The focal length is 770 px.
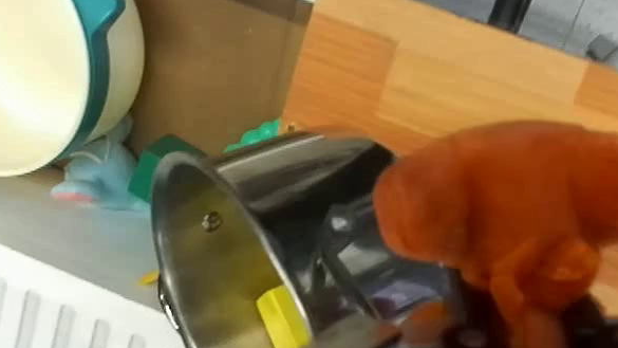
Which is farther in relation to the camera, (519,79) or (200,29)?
(200,29)

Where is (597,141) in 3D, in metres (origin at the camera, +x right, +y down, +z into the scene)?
(0.055, -0.006, 0.143)

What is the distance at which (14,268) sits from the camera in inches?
14.96

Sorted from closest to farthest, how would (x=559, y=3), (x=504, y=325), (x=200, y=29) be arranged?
(x=504, y=325)
(x=200, y=29)
(x=559, y=3)

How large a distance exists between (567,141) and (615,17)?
78.5 centimetres

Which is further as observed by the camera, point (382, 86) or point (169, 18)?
point (169, 18)

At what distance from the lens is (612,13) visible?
0.853 metres

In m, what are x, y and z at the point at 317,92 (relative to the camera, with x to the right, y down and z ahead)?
(0.004, -0.033, 0.324)

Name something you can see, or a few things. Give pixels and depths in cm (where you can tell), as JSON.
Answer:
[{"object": "yellow block", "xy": [283, 321]}, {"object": "orange plush toy", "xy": [524, 194], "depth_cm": 14.0}]

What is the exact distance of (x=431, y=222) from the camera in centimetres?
14.1

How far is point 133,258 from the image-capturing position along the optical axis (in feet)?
1.287

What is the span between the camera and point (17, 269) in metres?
0.380

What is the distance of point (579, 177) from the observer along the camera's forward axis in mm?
139

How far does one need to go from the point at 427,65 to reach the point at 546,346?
0.624 ft

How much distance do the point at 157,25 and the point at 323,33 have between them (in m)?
0.148

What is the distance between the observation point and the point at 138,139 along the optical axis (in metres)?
0.460

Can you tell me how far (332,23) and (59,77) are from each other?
0.195 metres

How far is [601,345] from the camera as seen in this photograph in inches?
4.79
